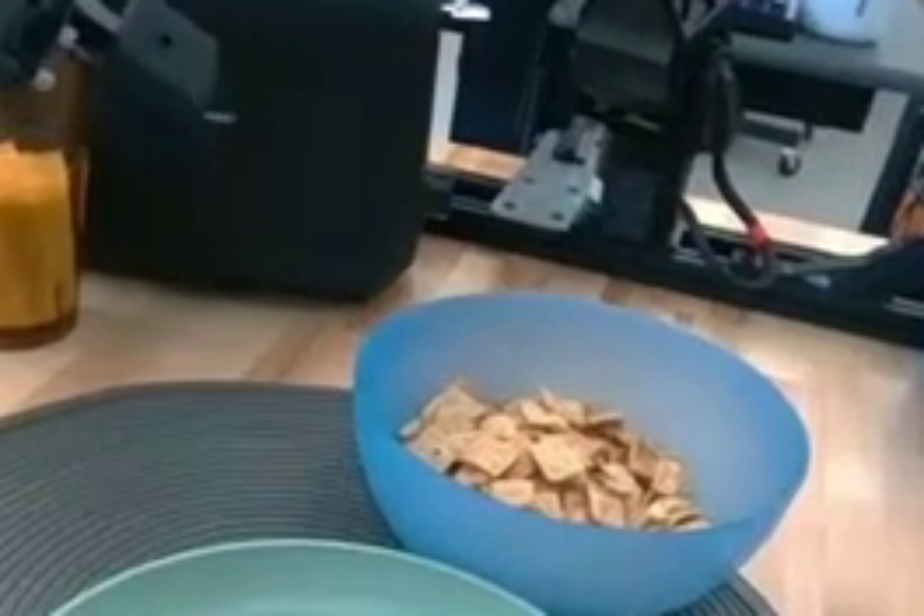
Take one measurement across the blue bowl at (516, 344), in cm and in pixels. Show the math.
Actual size ≈ 16.9 cm
Edge pixels: (360, 350), (762, 541)
Size in pixels = √((762 − 360)² + (541 − 350)²) = 445 px
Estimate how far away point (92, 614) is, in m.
0.350
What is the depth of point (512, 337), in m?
0.513
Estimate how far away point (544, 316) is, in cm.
51.2
